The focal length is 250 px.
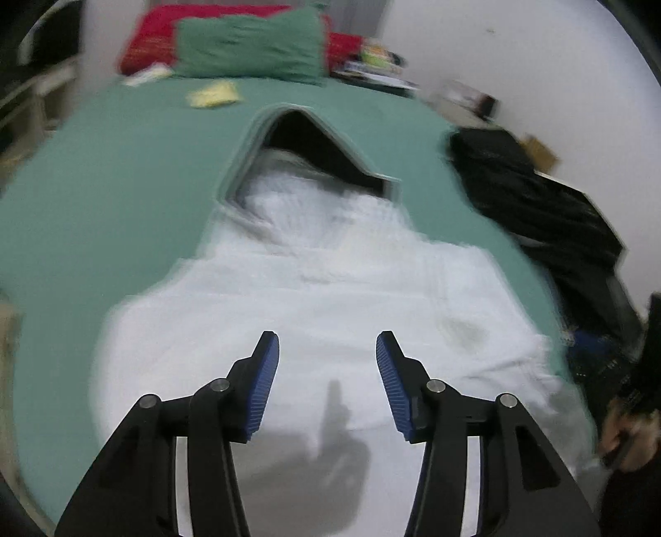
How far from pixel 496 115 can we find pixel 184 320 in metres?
2.599

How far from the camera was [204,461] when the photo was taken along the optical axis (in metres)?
0.044

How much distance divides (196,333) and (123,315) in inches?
3.18

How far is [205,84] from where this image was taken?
58.6cm

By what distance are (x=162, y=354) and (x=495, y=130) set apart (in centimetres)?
86.5

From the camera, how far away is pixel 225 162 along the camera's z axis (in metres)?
0.338

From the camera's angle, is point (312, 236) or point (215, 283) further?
point (312, 236)

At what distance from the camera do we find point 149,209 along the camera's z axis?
0.844 feet

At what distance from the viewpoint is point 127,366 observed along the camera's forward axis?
0.472ft

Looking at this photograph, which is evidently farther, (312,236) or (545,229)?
(545,229)

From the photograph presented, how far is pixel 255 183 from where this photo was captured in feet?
0.972

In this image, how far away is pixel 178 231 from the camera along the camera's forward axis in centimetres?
24.9

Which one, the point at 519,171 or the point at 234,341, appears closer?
the point at 234,341

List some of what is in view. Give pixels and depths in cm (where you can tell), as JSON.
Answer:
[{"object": "yellow packet", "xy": [215, 95], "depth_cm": 45.5}, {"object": "green bed", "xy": [103, 174]}, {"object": "white hoodie", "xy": [331, 298], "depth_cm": 22.6}]

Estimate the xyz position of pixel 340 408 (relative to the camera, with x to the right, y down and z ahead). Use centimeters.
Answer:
(1.0, 10.3, 17.7)

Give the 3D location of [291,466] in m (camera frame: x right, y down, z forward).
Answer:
(-0.026, 0.139, 0.144)

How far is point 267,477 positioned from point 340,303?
158mm

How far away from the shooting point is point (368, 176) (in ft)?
0.930
